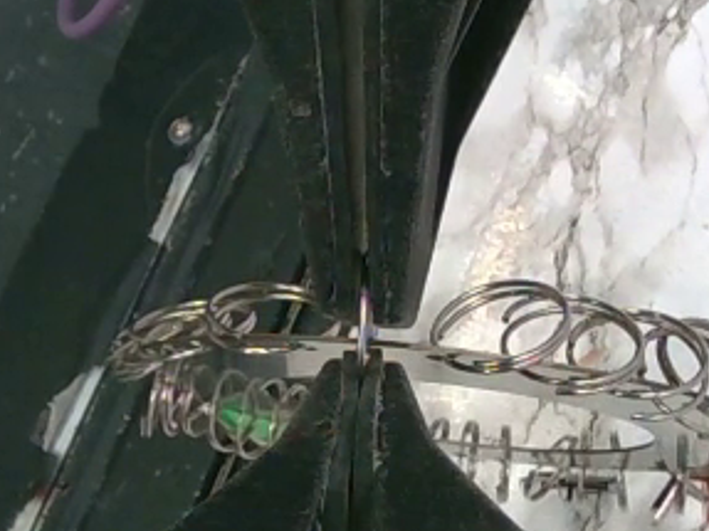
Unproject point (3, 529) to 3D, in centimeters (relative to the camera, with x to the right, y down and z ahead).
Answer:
(-14.1, 10.6, 39.8)

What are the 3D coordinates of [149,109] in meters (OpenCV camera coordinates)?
(-0.091, -0.069, 0.436)

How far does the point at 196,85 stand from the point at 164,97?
0.016m

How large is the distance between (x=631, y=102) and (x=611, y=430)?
0.425 ft

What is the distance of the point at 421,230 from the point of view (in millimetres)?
130

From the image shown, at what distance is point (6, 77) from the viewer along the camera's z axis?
464 millimetres

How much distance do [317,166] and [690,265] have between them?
26.3 centimetres

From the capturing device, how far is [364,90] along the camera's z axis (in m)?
0.117

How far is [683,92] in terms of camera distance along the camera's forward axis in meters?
0.371

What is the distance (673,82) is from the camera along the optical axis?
1.225ft

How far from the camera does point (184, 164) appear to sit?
42.3 cm

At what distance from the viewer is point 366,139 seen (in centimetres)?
12.1

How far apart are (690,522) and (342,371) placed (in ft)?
0.763

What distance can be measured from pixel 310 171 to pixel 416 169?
0.014 meters

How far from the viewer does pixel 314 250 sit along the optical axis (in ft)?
0.437

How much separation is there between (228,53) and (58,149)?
89mm

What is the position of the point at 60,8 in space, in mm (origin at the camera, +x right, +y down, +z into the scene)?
(-138, -121, 463)

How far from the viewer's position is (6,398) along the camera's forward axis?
1.361ft
